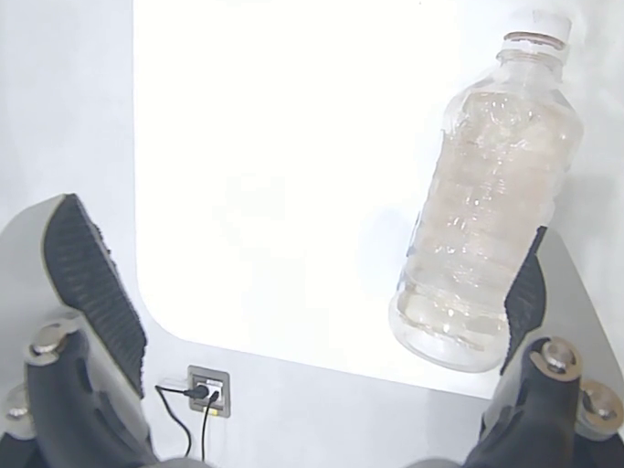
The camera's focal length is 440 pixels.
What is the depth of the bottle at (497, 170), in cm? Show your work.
Physical span ≈ 17.8 cm
Edge pixels: (432, 360), (552, 13)
Span in the image = sqrt((552 - 432)^2 + (360 - 13)^2) = 367 px
Distance from the camera = focal length * physical span / span in the image = 440 * 17.8 / 367 = 21.3 cm
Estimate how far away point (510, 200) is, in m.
0.20
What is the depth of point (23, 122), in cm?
115.3
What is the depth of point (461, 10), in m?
0.25
